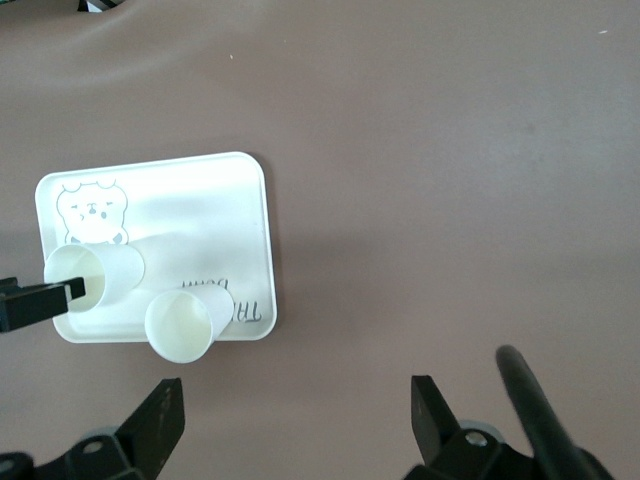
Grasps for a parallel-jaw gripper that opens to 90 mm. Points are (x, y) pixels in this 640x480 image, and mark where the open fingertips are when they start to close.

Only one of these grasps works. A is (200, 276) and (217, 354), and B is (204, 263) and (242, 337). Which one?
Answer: A

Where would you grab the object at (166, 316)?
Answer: [[168, 283], [211, 354]]

